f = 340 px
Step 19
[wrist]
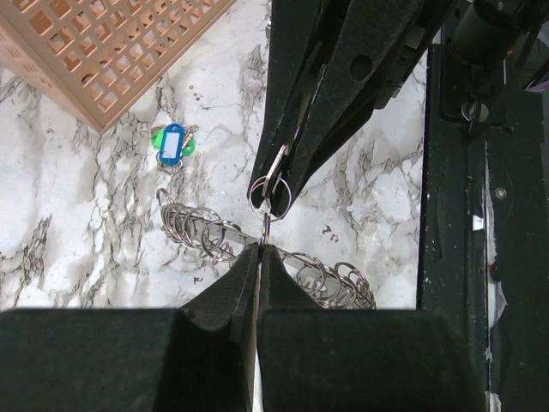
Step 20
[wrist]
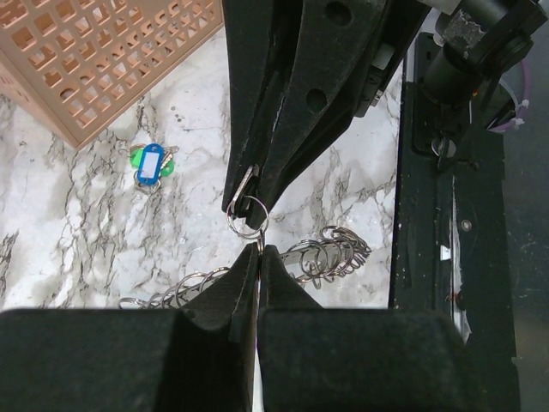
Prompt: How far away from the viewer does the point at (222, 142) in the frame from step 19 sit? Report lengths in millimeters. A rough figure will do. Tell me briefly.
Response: Roughly 370 mm.

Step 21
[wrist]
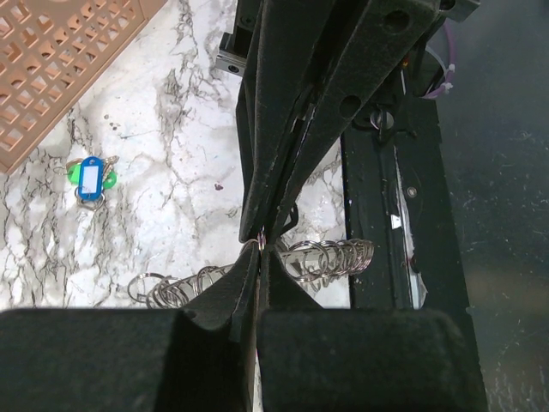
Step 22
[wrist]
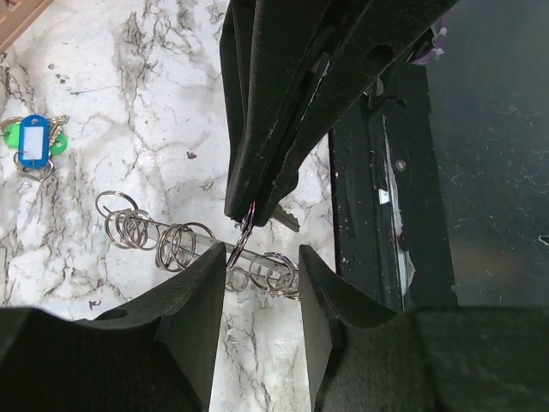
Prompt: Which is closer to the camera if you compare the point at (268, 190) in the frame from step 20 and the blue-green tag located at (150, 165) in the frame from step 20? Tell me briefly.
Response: The point at (268, 190) in the frame from step 20.

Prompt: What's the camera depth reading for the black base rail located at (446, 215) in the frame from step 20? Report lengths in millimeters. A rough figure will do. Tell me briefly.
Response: Roughly 373 mm.

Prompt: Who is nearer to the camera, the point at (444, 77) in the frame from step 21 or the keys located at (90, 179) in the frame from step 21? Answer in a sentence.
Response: It's the keys located at (90, 179) in the frame from step 21.

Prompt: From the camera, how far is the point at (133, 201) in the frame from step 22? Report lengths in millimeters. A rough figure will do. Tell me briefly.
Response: Close to 294 mm.

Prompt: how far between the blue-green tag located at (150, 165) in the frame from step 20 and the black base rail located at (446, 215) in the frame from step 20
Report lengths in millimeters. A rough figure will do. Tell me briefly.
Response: Just about 329 mm.

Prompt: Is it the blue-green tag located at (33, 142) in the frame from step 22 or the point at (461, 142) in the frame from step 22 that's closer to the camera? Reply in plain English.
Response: The blue-green tag located at (33, 142) in the frame from step 22, by the look of it.

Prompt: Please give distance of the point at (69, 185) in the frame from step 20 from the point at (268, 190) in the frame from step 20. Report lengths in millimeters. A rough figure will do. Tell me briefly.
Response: 293 mm

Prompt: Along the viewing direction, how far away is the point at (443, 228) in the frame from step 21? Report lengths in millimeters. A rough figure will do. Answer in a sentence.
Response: The camera is 375 mm from the point at (443, 228) in the frame from step 21.

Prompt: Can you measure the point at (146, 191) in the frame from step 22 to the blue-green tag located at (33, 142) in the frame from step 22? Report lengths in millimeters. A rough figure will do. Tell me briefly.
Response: 101 mm

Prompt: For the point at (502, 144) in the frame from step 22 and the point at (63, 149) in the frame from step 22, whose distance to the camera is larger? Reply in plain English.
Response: The point at (502, 144) in the frame from step 22, I'd say.

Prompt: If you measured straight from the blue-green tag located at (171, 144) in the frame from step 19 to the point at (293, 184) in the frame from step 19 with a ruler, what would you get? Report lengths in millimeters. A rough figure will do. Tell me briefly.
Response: Approximately 247 mm.

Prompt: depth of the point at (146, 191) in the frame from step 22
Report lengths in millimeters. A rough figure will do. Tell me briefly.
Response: Around 300 mm.

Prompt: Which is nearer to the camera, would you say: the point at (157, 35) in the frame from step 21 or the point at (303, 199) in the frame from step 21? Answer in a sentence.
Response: The point at (303, 199) in the frame from step 21 is in front.

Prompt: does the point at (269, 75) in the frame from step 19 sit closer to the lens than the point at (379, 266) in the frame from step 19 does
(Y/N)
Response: Y

